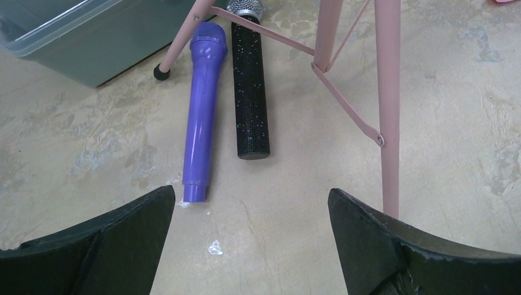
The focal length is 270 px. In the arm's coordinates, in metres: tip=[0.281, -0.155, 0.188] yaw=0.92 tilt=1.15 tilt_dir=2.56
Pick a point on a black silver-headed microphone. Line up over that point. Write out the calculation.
Black silver-headed microphone: at (246, 47)
Where the gripper would land: (276, 214)
Offset right in the image: about -0.032 m
Offset up in the image: about 0.203 m
Image right, in the arm's axes = (cos(yaw), sin(yaw)) = (cos(0.92), sin(0.92)) = (0.606, 0.796)
Image up, in the arm's axes = (-sin(yaw), cos(yaw)) = (-0.796, 0.606)
Move = offset right * image right + offset up * image up = -0.032 * (0.606, 0.796) + 0.203 * (-0.796, 0.606) = (-0.181, 0.098) m
Target = tip + move = (0.281, -0.155) + (-0.181, 0.098) = (0.100, -0.057) m
Distance to move = sqrt((-0.181)^2 + 0.098^2) = 0.206 m
Lined up to begin with (within 0.02 m)? 0.206 >= 0.02, so no
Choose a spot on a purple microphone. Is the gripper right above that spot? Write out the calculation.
Purple microphone: at (209, 48)
Where the gripper would land: (276, 214)
Offset right in the image: about -0.080 m
Offset up in the image: about 0.201 m
Image right, in the arm's axes = (cos(yaw), sin(yaw)) = (cos(0.92), sin(0.92)) = (0.606, 0.796)
Image up, in the arm's axes = (-sin(yaw), cos(yaw)) = (-0.796, 0.606)
Move = offset right * image right + offset up * image up = -0.080 * (0.606, 0.796) + 0.201 * (-0.796, 0.606) = (-0.208, 0.058) m
Target = tip + move = (0.281, -0.155) + (-0.208, 0.058) = (0.073, -0.097) m
Distance to move = sqrt((-0.208)^2 + 0.058^2) = 0.216 m
Lined up (within 0.02 m)? 0.216 >= 0.02, so no
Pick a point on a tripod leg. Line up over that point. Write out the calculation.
Tripod leg: at (386, 83)
Where the gripper would land: (276, 214)
Offset right in the image: about 0.086 m
Offset up in the image: about 0.072 m
Image right, in the arm's axes = (cos(yaw), sin(yaw)) = (cos(0.92), sin(0.92)) = (0.606, 0.796)
Image up, in the arm's axes = (-sin(yaw), cos(yaw)) = (-0.796, 0.606)
Move = offset right * image right + offset up * image up = 0.086 * (0.606, 0.796) + 0.072 * (-0.796, 0.606) = (-0.005, 0.112) m
Target = tip + move = (0.281, -0.155) + (-0.005, 0.112) = (0.276, -0.043) m
Distance to move = sqrt((-0.005)^2 + 0.112^2) = 0.112 m
Lined up to begin with (within 0.02 m)? 0.112 >= 0.02, so no
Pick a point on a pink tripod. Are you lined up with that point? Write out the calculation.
Pink tripod: at (386, 137)
Where the gripper would land: (276, 214)
Offset right in the image: about 0.093 m
Offset up in the image: about 0.046 m
Image right, in the arm's axes = (cos(yaw), sin(yaw)) = (cos(0.92), sin(0.92)) = (0.606, 0.796)
Image up, in the arm's axes = (-sin(yaw), cos(yaw)) = (-0.796, 0.606)
Move = offset right * image right + offset up * image up = 0.093 * (0.606, 0.796) + 0.046 * (-0.796, 0.606) = (0.020, 0.102) m
Target = tip + move = (0.281, -0.155) + (0.020, 0.102) = (0.301, -0.053) m
Distance to move = sqrt(0.020^2 + 0.102^2) = 0.104 m
Lined up (within 0.02 m)? 0.104 >= 0.02, so no
